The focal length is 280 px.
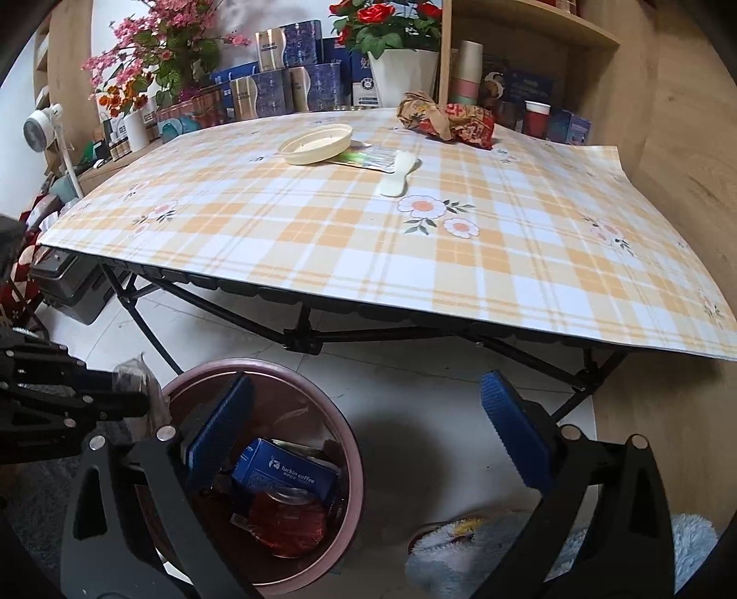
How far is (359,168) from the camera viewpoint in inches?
10.85

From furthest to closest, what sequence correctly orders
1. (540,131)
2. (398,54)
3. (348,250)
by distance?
(540,131) > (398,54) > (348,250)

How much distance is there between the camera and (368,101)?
0.76 meters

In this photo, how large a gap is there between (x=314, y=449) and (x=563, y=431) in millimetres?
398

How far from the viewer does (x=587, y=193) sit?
280mm

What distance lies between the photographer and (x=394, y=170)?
10.53 inches

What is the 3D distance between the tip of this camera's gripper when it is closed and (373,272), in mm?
58

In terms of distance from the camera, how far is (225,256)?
0.17 metres

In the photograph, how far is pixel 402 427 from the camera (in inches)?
22.30

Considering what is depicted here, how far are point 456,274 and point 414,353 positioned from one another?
56.7 cm

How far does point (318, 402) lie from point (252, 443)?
0.16m

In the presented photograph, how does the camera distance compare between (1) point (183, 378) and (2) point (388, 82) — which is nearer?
(1) point (183, 378)

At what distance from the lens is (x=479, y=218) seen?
0.21m

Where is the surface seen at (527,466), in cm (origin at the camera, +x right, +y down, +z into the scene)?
(4.7, 5.2, 6.4)

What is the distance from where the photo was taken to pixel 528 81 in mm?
578

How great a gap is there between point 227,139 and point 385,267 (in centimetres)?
49.0

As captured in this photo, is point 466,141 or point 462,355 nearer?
point 466,141

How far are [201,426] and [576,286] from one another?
0.695ft

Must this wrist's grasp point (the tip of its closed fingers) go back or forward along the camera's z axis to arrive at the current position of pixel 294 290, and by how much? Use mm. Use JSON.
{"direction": "forward", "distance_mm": 21}

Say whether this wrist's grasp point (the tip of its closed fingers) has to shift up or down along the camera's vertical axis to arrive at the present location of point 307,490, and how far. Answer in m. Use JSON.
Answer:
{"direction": "down", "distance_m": 0.220}

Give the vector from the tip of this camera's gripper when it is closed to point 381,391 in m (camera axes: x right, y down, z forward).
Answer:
(0.028, 0.186, 0.499)

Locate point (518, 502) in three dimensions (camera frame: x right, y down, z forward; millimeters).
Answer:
(317, 441, 417)

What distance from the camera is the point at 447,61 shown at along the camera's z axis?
435 mm

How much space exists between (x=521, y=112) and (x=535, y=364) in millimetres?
617

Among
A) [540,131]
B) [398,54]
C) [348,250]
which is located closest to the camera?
[348,250]

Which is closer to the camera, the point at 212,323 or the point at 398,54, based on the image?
the point at 398,54

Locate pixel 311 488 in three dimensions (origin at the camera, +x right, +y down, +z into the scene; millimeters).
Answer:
(-77, 255, 307)
